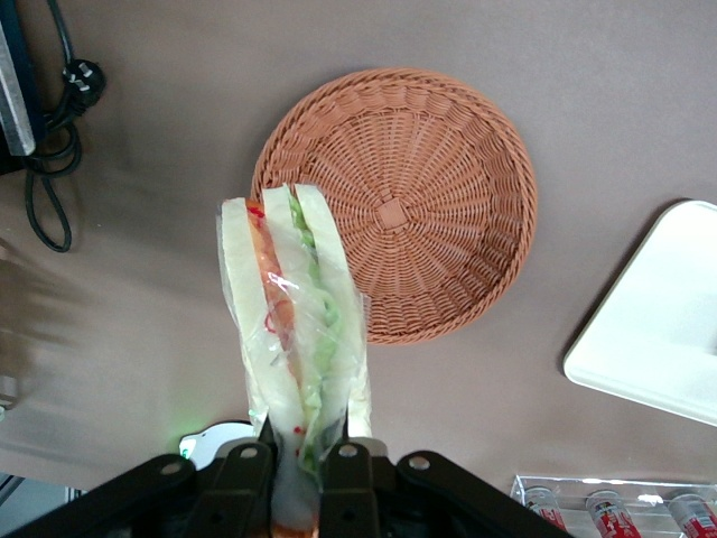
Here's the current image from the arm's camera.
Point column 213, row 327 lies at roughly 58.4 centimetres from the camera.
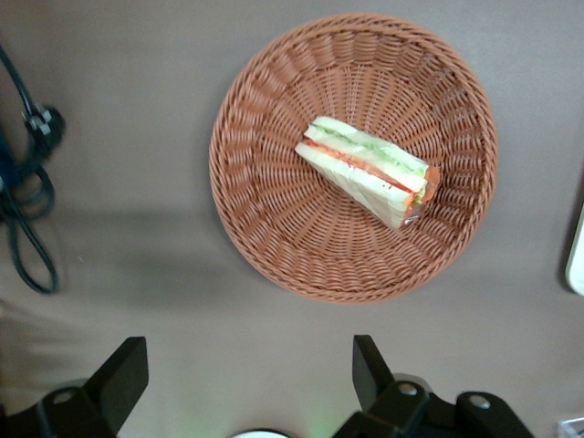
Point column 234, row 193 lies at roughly 38.2 centimetres from the camera.
